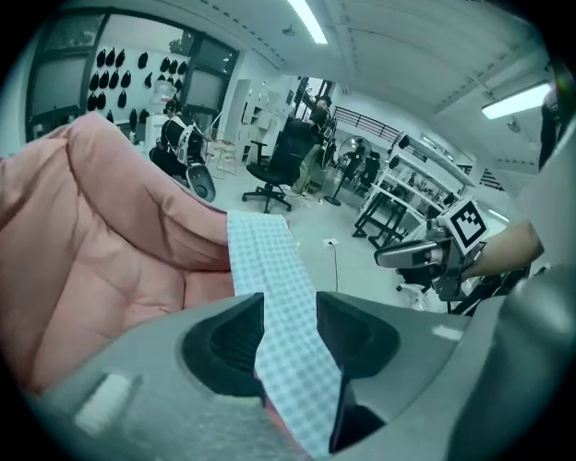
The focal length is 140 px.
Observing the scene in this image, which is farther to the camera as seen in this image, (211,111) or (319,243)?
(211,111)

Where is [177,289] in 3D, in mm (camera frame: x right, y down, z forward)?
(-305, 167, 313)

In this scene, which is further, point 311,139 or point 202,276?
point 311,139

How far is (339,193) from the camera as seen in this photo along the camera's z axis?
3217mm

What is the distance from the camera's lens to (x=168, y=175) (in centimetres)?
30.1

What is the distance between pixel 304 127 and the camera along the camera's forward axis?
145.9 cm

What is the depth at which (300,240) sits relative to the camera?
58.52 inches

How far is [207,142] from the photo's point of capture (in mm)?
1277

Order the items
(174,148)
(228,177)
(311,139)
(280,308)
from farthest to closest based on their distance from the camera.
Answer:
(228,177)
(311,139)
(174,148)
(280,308)

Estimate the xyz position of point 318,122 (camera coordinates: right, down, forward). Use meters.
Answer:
(0.430, -1.488, 1.594)

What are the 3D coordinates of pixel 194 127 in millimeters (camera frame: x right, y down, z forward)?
(-958, -1035, 1051)

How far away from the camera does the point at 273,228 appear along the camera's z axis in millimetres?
457

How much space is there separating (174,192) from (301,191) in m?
2.374

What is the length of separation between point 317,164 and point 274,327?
2525 mm

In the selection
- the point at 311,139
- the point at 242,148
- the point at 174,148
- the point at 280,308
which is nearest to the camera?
the point at 280,308

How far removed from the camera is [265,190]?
6.081 feet

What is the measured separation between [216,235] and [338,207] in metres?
2.694

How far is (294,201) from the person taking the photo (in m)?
2.198

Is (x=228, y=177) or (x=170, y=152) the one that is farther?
(x=228, y=177)

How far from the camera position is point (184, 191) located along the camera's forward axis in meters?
0.333

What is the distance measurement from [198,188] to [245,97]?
2.221 meters

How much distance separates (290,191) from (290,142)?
99.8 centimetres

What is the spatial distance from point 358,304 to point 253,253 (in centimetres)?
34.5
